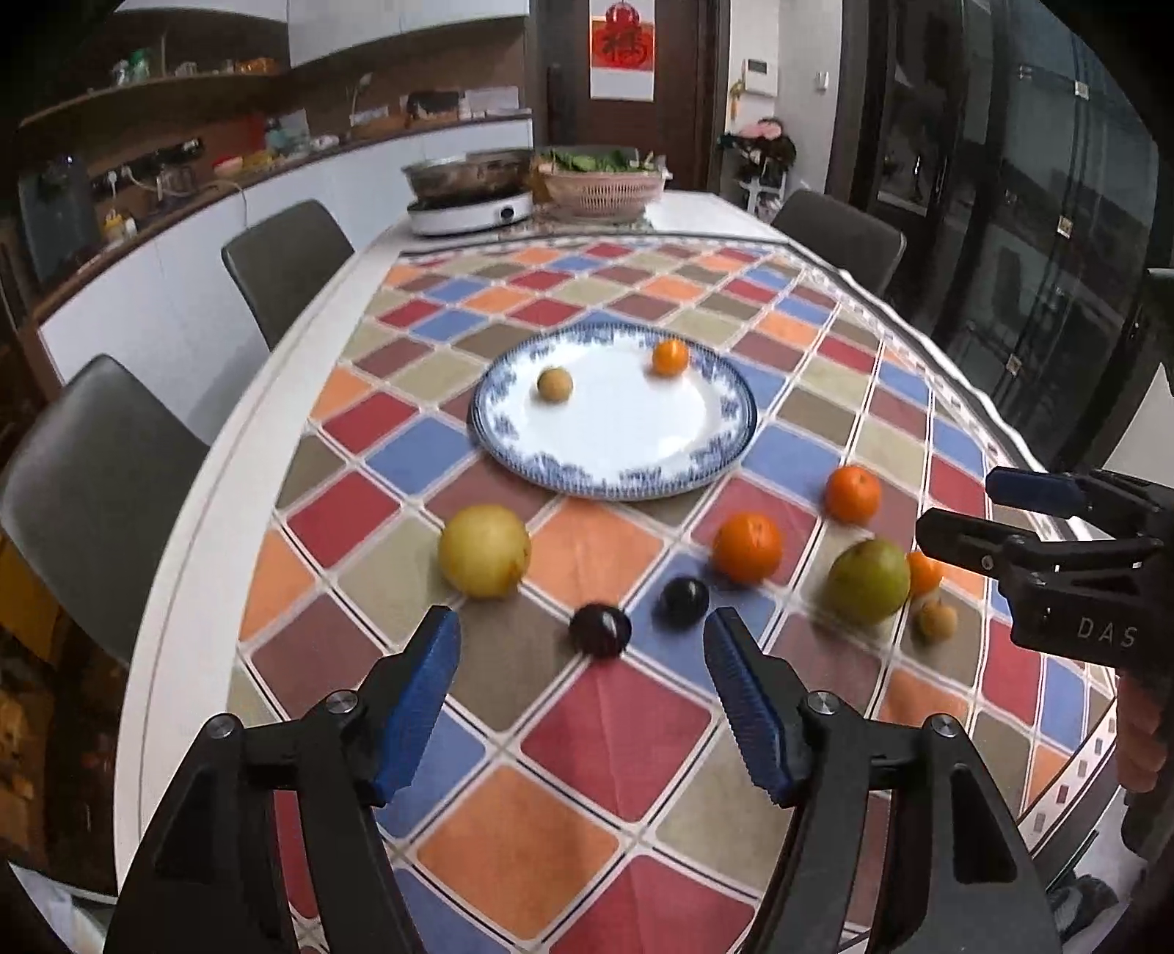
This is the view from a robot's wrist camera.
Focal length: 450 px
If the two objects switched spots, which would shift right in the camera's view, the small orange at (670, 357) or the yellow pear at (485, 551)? The yellow pear
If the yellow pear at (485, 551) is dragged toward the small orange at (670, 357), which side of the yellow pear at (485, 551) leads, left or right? Right
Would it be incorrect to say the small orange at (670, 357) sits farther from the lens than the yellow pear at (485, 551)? No
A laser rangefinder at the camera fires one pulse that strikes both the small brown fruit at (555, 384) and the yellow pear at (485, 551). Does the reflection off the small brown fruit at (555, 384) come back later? Yes
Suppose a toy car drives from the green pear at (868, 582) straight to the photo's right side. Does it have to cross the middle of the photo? No
